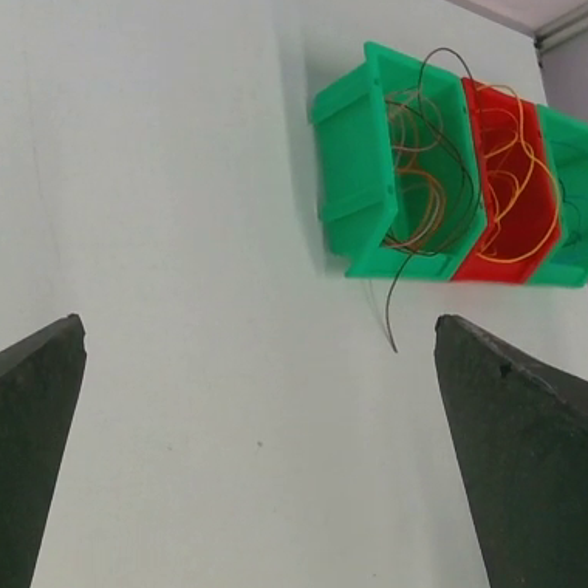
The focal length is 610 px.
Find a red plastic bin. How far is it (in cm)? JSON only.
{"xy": [500, 259], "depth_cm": 56.1}
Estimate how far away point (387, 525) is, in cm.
47.9
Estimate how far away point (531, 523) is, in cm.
9.7
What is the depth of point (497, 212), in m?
0.575
